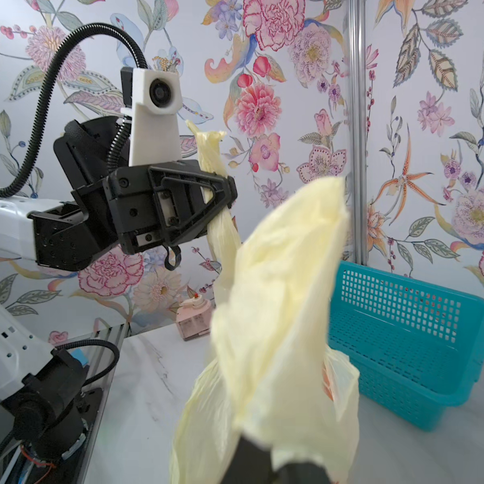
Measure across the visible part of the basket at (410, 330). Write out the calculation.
Real size ≈ 25.3 cm
Edge pixels: (386, 407), (419, 281)
Apparent size = √((419 − 386)² + (407 − 281)²) = 130 px
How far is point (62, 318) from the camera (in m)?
0.71
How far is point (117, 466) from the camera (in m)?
0.41
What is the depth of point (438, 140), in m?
0.59
